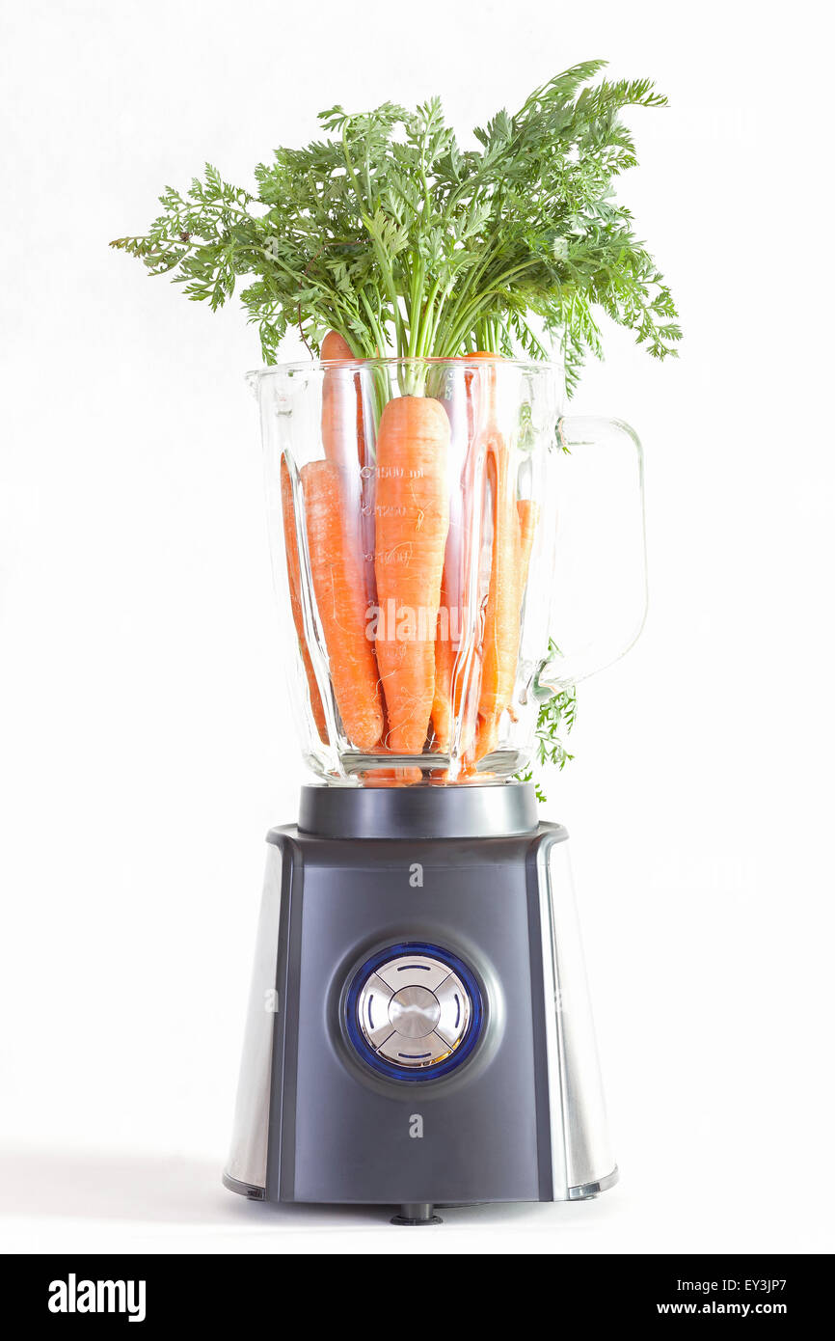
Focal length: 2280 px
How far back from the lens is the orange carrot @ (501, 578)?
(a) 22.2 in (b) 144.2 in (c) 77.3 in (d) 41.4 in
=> (d)
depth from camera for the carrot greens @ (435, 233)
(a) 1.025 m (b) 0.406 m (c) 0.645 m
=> (a)
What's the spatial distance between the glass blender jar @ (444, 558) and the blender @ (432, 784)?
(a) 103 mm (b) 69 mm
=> (a)
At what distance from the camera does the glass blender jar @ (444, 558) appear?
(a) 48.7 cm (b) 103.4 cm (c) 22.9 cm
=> (b)
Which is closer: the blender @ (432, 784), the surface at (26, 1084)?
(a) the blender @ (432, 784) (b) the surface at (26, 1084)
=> (a)
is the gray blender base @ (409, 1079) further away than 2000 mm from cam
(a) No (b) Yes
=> (a)
